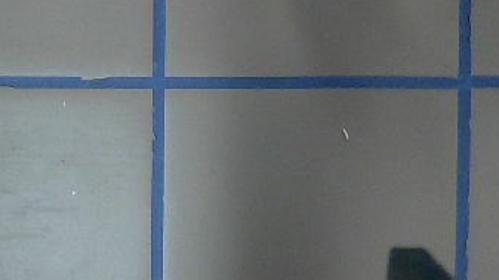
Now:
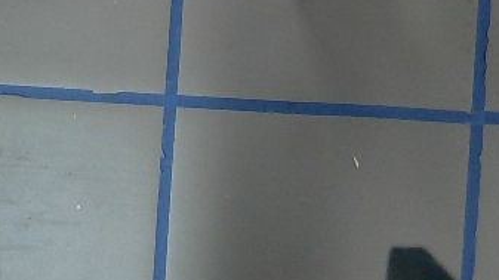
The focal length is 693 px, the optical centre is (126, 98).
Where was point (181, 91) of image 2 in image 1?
[168, 72]
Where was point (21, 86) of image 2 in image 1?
[11, 77]
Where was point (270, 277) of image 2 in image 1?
[266, 252]
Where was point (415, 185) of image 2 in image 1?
[405, 153]
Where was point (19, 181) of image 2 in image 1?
[15, 170]
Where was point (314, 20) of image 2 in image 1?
out of view
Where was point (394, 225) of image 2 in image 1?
[387, 194]
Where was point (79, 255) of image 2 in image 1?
[77, 240]
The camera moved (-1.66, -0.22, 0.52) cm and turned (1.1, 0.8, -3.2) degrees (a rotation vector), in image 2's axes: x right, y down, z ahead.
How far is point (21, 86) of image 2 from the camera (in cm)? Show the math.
In image 1: (11, 77)
Lens distortion: small
Without the rotation = (11, 77) rotated by (-1.1, -0.8, 3.2) degrees = (2, 84)
Parallax in x = 2 - 21 = -19 px
Pixels from centre = 2 - 126 = -124 px
Depth = (focal length * move right - pixels from centre * move ahead) / parallax = (693 * (-1.66) - (-124) * 0.52) / (-19) = (-1150.38 - (-64.48)) / (-19) = -1085.9 / (-19) = 57.2 cm
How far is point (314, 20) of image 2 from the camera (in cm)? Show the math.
In image 1: out of view, so can't triangulate
Depth by eye ~ 55.1 cm
